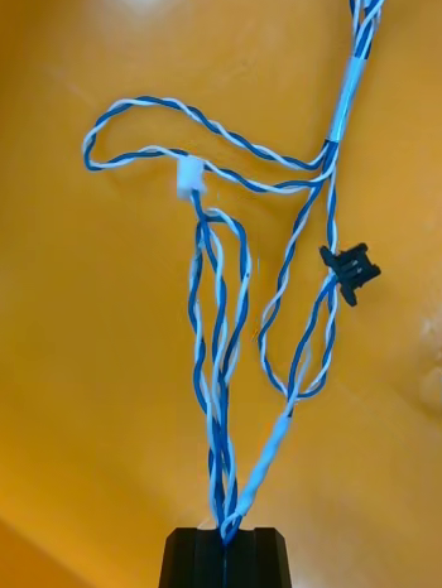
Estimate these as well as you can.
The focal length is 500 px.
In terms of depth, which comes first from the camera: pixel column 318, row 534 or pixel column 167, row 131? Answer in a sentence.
Pixel column 167, row 131 is nearer the lens.
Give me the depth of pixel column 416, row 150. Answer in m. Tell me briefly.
Around 0.127 m.
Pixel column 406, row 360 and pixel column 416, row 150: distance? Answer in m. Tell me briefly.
Approximately 0.058 m.
